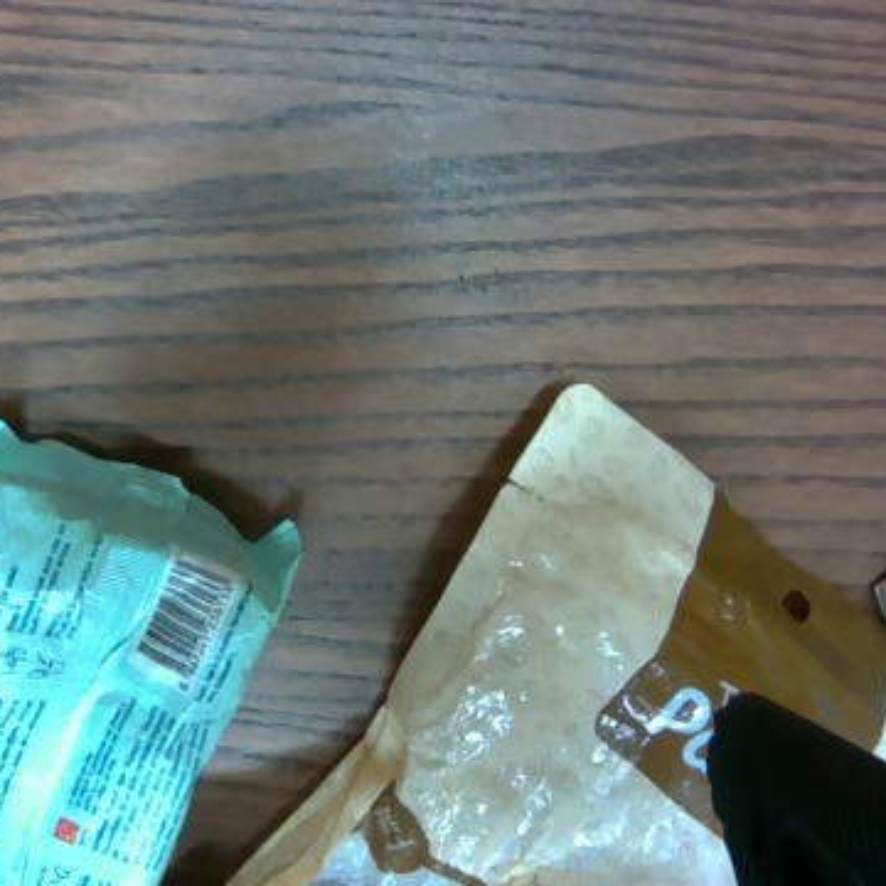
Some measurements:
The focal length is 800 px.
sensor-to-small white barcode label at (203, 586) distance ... 16.8cm
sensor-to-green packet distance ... 16.6cm
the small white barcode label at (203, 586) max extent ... 2.8cm
